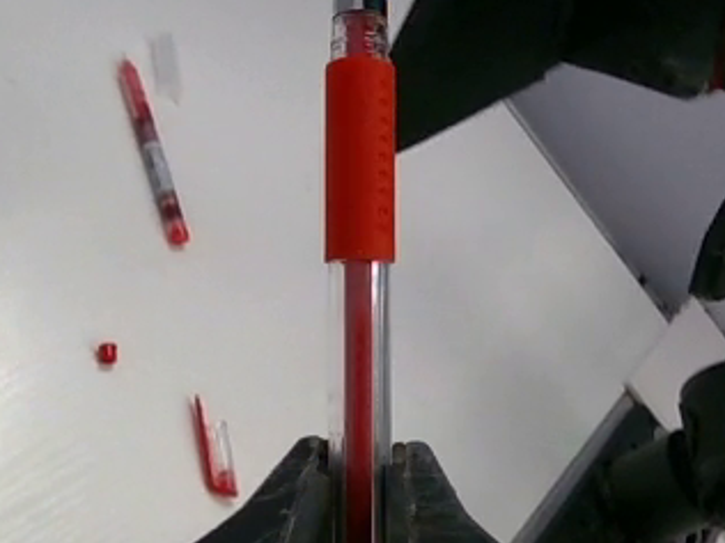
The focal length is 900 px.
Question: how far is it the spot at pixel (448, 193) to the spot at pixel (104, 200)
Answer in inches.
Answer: 10.8 inches

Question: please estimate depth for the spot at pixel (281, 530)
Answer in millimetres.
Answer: 99 millimetres

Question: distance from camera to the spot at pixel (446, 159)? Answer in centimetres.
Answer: 67.5 centimetres

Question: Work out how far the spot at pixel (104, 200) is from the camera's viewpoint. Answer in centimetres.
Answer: 45.3 centimetres

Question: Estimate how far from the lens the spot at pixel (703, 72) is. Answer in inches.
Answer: 8.6 inches

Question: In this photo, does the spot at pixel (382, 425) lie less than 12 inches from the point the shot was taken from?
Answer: yes

